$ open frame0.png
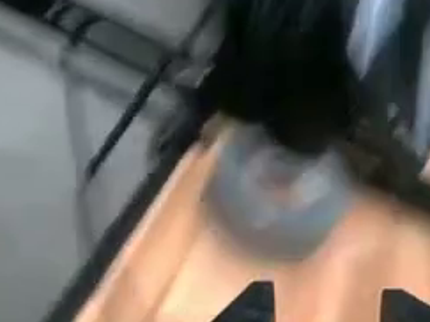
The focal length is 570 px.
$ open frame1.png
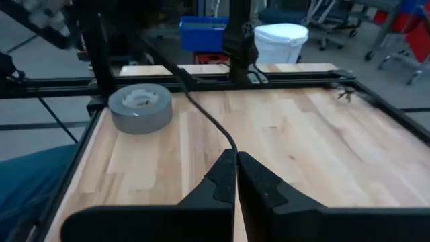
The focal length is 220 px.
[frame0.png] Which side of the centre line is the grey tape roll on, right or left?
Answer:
right
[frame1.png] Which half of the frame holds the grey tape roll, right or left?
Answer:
left
